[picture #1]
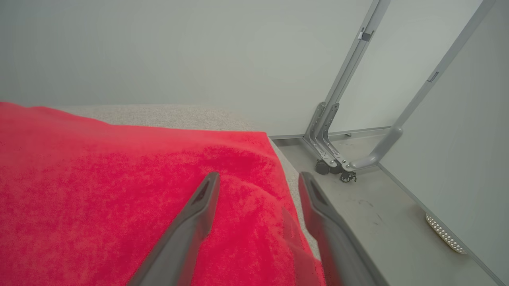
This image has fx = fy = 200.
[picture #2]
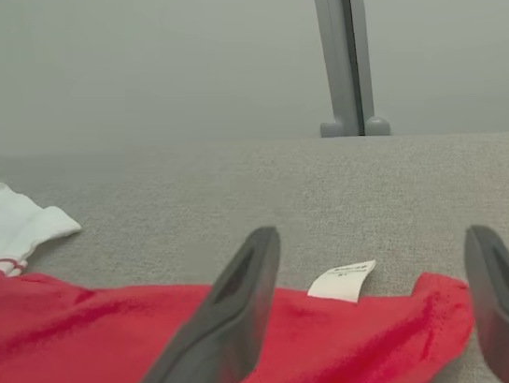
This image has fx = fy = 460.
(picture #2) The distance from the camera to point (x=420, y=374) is 150 millimeters.
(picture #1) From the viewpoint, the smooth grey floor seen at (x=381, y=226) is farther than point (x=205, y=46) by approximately 112 millimeters.
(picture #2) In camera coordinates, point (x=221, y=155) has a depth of 416 millimeters.
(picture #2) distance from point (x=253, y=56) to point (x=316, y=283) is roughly 564 millimeters
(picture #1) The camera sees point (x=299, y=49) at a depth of 608 millimeters.
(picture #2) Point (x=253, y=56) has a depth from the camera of 731 millimeters.
